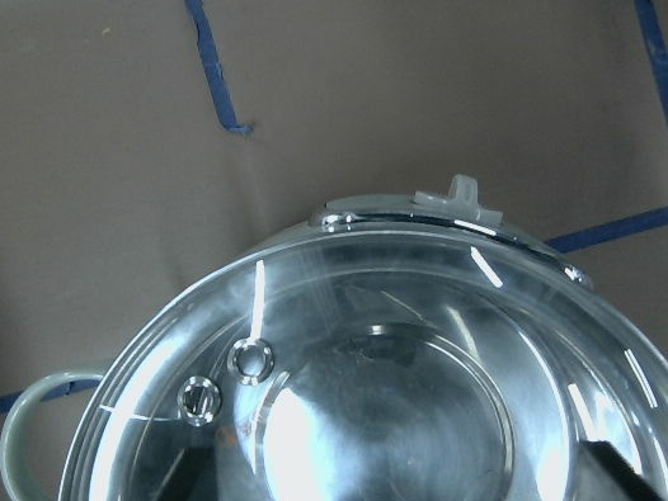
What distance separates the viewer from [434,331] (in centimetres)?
27.2

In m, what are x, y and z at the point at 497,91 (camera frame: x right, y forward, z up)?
(0.092, 0.325, 0.089)

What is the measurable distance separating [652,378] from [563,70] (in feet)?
0.610

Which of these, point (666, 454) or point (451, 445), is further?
point (451, 445)

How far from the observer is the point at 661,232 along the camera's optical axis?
1.064ft

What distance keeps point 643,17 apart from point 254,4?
0.711 ft

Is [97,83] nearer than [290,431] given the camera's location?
No

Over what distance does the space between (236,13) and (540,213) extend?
206 mm

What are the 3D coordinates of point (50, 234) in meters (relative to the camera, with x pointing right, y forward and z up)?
(-0.167, 0.351, 0.010)

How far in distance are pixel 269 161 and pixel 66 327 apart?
6.16 inches

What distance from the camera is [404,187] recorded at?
33.3 centimetres

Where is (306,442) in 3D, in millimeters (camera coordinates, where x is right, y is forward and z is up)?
(-13, 285, -92)

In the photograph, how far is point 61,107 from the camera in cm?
34.4

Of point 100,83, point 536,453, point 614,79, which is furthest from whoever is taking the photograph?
point 100,83

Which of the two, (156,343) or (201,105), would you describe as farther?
(201,105)

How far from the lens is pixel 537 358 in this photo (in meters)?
0.256

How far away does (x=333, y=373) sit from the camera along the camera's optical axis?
27.9 centimetres

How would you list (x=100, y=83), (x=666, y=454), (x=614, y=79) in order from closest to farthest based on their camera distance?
1. (x=666, y=454)
2. (x=614, y=79)
3. (x=100, y=83)

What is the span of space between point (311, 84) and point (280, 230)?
0.085 m

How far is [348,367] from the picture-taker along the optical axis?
0.279 metres

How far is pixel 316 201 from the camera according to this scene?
0.337 meters

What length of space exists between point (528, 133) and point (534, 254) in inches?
5.40

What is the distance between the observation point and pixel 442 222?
215 millimetres
